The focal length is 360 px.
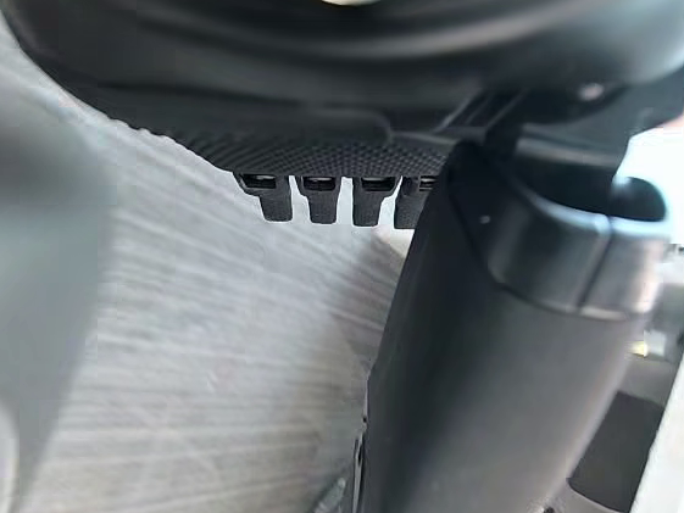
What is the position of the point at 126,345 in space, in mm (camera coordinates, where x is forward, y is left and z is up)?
(638, 383, -158)

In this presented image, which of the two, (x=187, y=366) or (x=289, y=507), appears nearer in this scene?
(x=187, y=366)

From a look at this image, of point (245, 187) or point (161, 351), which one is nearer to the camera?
point (245, 187)

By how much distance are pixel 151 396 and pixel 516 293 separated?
79.8cm

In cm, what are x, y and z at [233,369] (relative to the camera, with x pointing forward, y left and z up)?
(82.7, 25.2, -26.3)

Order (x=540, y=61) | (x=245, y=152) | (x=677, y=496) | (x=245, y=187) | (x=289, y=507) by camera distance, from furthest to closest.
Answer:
(x=289, y=507) > (x=677, y=496) > (x=245, y=187) > (x=245, y=152) > (x=540, y=61)

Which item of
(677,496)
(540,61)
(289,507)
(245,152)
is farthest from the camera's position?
(289,507)

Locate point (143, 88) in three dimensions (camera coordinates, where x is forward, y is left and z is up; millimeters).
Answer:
(49, 26, 22)

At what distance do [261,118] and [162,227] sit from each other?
0.672 metres

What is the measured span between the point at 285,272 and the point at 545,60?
867 mm

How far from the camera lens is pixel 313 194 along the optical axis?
0.124m

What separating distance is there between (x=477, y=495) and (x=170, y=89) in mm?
77

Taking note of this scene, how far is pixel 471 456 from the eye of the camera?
5.5 cm

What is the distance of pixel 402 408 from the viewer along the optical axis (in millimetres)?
59

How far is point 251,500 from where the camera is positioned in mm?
953

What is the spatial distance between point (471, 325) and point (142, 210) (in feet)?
2.221

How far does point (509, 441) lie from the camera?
53 millimetres

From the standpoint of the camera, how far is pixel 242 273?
2.617ft

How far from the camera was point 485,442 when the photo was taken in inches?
2.11

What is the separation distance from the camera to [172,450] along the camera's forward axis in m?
0.744

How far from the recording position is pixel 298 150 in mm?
70

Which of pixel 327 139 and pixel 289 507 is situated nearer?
pixel 327 139

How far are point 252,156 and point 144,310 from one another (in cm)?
67.5
